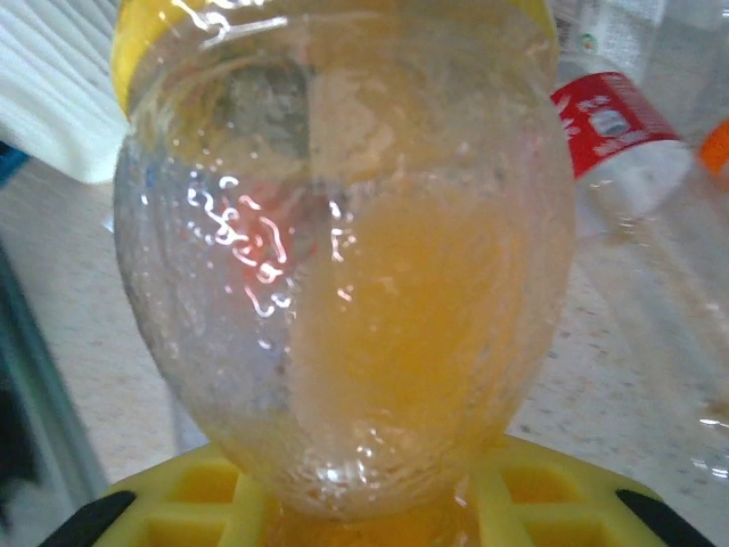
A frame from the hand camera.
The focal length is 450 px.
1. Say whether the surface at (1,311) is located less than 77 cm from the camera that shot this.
yes
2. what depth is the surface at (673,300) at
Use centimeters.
20.1
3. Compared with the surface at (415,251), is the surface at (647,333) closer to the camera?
no
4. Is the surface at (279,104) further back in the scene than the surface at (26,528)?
no
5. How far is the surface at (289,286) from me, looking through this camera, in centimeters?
6.3
